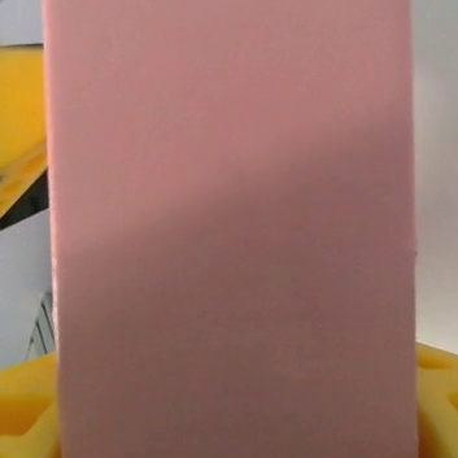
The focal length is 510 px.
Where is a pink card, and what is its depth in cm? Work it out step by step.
Pixel: (230, 131)
Endpoints: (52, 204), (412, 197)
Size in the image = √((412 - 52)² + (204 - 197)²) = 360 px
Actual size ≈ 4.1 cm
Depth = focal length · actual size / size in the image = 510 · 4.1 / 360 = 5.8 cm
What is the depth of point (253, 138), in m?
0.06
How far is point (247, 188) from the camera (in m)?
0.06
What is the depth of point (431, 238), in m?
0.21
